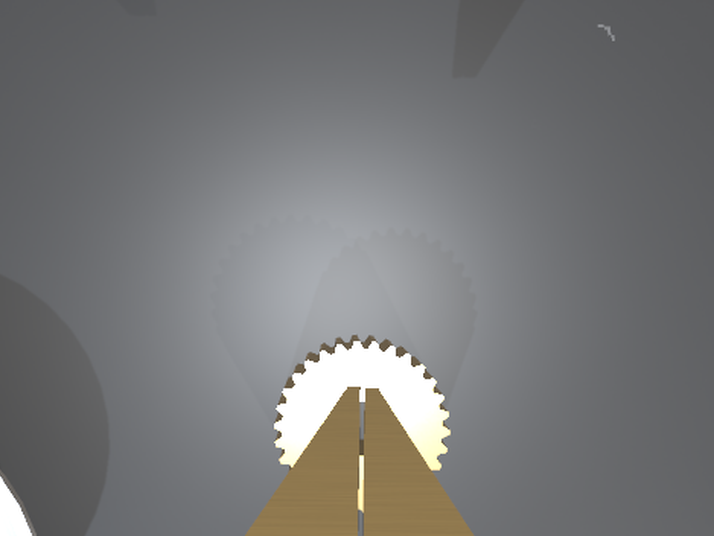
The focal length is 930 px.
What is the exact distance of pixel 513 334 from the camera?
0.229 metres

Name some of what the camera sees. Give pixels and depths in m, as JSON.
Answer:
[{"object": "gear", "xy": [361, 370], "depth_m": 0.208}]

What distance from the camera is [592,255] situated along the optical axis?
0.753ft

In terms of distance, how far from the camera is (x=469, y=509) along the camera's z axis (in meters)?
0.229

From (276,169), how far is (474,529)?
0.332 feet

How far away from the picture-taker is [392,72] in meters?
0.228

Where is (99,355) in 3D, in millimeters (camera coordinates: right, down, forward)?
(-63, 21, 226)

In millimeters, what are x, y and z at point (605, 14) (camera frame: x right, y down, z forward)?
(62, -63, 230)

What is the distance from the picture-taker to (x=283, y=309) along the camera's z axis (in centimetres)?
22.7

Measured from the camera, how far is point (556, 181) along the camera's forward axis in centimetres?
22.9

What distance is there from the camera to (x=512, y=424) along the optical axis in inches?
9.02

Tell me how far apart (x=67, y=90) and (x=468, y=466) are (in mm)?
135

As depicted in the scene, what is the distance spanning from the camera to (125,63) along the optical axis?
22.6 cm

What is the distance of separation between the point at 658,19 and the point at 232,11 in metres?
0.106

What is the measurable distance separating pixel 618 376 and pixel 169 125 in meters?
0.127
